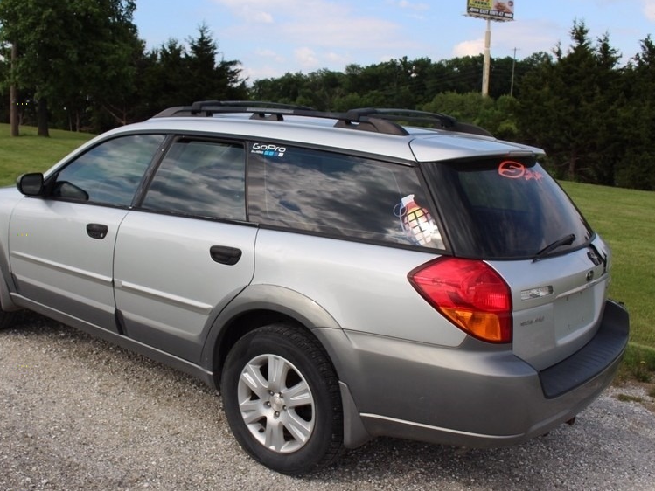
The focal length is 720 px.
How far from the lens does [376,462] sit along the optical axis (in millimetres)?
3779

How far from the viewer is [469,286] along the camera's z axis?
3047 millimetres

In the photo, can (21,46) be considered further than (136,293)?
Yes

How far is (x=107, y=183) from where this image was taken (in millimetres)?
4534

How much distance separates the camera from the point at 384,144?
3.47 m

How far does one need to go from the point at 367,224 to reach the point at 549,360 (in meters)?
1.04

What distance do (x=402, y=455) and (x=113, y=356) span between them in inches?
90.6

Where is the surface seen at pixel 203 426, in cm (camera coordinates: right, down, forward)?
(-71, 104, 407)

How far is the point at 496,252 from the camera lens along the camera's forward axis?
3.19m

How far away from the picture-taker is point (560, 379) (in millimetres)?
3334

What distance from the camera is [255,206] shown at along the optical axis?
375 cm

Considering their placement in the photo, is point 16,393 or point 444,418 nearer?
point 444,418

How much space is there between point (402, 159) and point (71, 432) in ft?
7.65

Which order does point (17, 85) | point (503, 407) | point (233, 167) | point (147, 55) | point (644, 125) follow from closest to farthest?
point (503, 407) → point (233, 167) → point (644, 125) → point (17, 85) → point (147, 55)

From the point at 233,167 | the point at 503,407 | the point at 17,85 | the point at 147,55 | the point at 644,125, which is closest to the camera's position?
the point at 503,407

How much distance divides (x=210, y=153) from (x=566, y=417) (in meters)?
2.32

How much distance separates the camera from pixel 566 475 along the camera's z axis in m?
3.78

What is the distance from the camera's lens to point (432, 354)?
10.1 ft

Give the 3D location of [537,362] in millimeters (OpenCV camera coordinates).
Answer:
(936, 523, 3248)

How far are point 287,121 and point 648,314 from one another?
5.21m

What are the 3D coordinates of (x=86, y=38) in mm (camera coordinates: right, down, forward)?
(-14155, -12126, 41708)

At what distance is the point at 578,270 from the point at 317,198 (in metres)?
1.32

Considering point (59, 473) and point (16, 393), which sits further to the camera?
point (16, 393)
